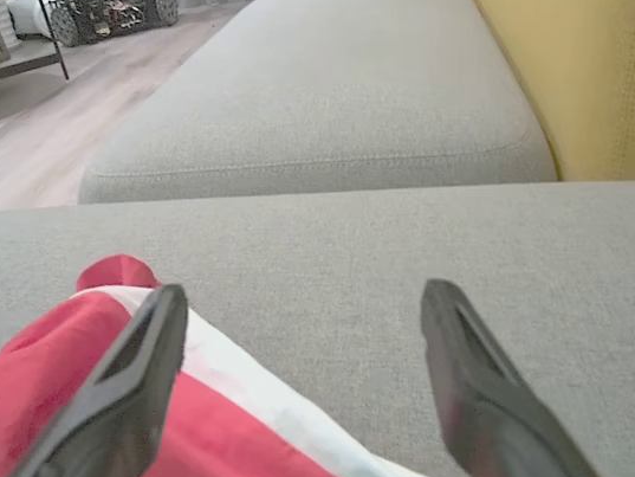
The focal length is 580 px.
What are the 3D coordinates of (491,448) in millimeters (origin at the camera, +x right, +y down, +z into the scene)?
(23, 28, 78)

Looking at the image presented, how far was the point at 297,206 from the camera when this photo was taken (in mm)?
464

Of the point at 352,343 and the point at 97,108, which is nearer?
the point at 352,343

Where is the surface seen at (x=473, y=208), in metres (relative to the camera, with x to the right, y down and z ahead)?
(0.112, -0.021, 0.425)

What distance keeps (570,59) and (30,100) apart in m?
2.281

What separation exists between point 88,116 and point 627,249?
6.595 feet

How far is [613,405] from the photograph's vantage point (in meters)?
0.256

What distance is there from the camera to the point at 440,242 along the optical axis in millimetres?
382

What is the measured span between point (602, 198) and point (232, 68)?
607mm

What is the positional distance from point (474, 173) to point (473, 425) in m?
0.561

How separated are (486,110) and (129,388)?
653 mm

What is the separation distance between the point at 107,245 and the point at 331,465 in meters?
0.304

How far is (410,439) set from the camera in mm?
251

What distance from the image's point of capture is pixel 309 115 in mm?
688

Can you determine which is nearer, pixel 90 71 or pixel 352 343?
pixel 352 343

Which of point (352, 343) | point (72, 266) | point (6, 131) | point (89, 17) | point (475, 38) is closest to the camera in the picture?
point (352, 343)

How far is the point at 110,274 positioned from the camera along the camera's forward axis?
0.292 m

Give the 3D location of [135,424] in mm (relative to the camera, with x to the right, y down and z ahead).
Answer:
(-25, 26, 79)

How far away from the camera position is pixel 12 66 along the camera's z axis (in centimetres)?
239.1

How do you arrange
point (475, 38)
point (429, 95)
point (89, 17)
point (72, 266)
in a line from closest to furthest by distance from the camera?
1. point (72, 266)
2. point (429, 95)
3. point (475, 38)
4. point (89, 17)

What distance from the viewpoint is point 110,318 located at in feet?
0.769

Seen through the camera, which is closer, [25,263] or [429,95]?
[25,263]

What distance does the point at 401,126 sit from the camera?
65.0cm
